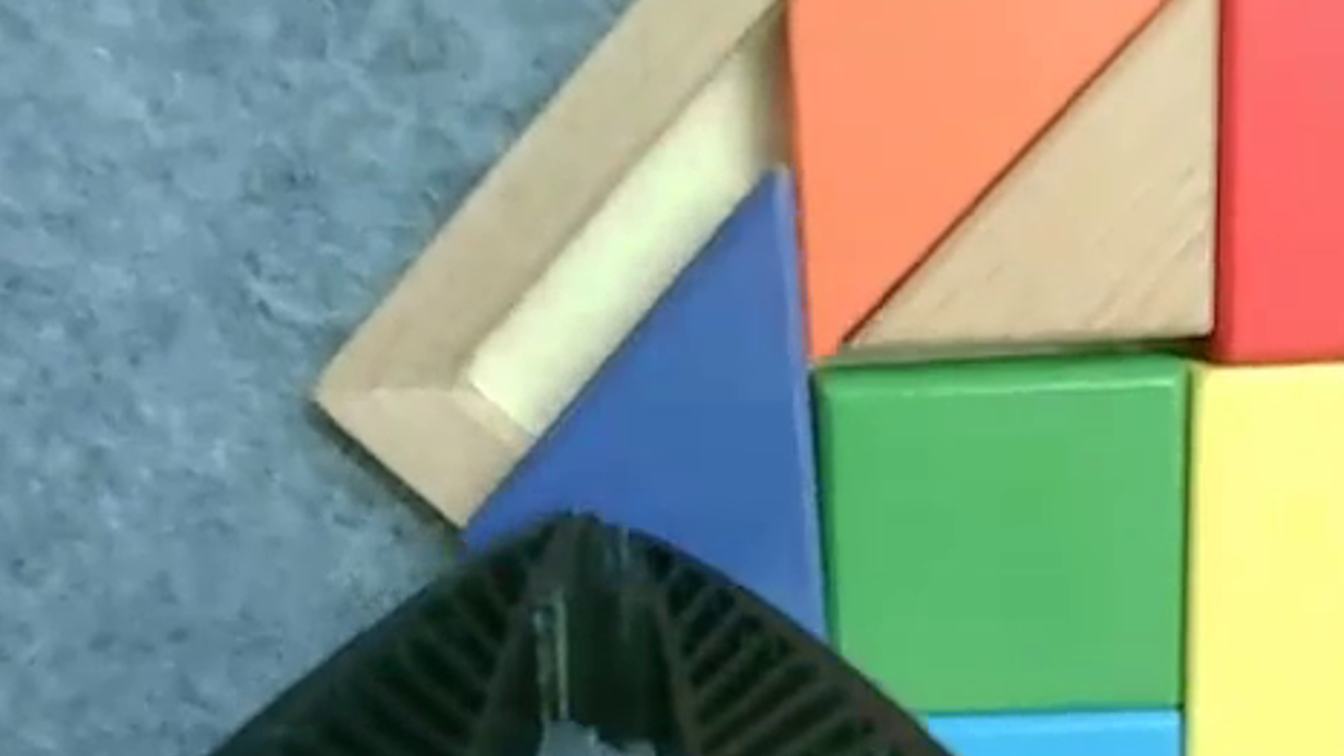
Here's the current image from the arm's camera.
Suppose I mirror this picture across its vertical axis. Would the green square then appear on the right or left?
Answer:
Left
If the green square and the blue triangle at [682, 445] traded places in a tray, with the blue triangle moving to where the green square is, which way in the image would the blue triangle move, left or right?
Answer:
Right
